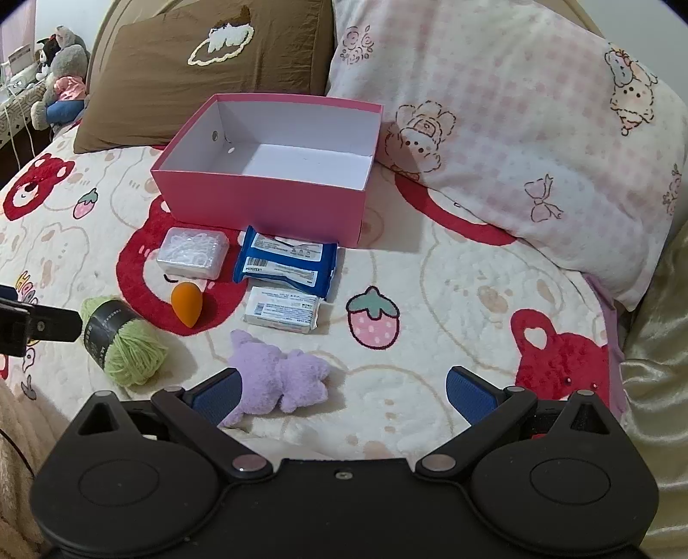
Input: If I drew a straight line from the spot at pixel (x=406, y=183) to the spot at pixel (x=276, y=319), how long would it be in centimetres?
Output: Close to 29.8 centimetres.
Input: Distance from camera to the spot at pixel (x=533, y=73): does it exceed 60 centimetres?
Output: No.
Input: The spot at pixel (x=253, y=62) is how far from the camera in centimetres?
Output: Maybe 40.7 centimetres.
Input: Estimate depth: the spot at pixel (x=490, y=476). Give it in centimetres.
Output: 5.0 centimetres from the camera.
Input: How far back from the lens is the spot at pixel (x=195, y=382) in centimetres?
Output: Approximately 30.5 centimetres.
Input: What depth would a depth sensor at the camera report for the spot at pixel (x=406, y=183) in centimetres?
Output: 47.5 centimetres.
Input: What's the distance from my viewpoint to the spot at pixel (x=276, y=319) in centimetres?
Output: Estimated at 33.4 centimetres.
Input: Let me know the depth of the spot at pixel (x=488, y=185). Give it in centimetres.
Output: The camera is 41.4 centimetres from the spot at pixel (x=488, y=185).
